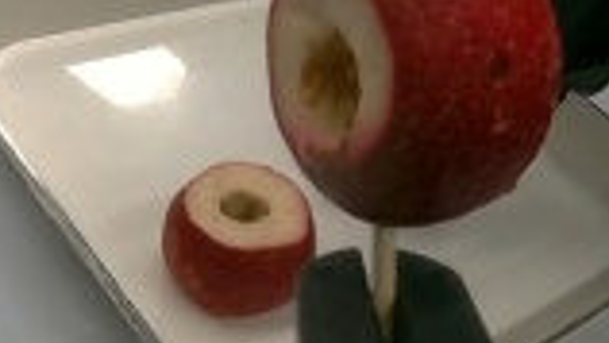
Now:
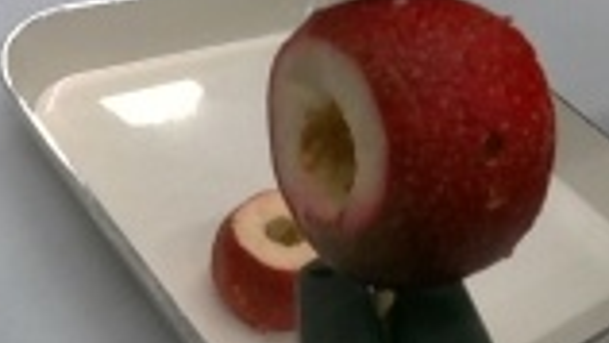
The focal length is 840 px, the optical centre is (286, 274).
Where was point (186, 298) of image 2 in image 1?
[133, 281]
